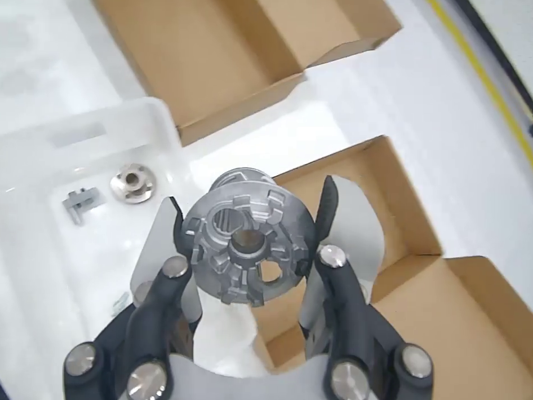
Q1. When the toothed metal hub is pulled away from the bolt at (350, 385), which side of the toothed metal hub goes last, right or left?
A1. Right

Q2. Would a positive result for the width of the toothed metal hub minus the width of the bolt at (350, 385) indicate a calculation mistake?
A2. No

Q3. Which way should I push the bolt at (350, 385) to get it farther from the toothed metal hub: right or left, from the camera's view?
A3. Right

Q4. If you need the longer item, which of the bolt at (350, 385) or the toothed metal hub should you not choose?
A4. The bolt

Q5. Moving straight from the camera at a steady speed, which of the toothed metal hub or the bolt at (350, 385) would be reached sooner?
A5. The bolt

